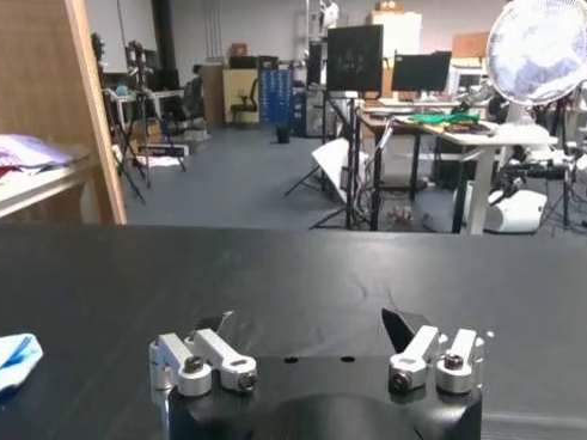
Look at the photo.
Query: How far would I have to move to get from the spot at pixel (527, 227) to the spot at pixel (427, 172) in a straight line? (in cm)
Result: It's about 147.0 centimeters.
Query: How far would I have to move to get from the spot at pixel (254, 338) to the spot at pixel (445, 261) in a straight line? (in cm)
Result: It's about 28.3 centimeters.
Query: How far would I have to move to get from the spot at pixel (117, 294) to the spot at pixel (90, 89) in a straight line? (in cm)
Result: It's about 75.7 centimeters.
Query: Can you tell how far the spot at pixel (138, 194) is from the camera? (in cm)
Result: Somewhere near 354.7 centimeters.
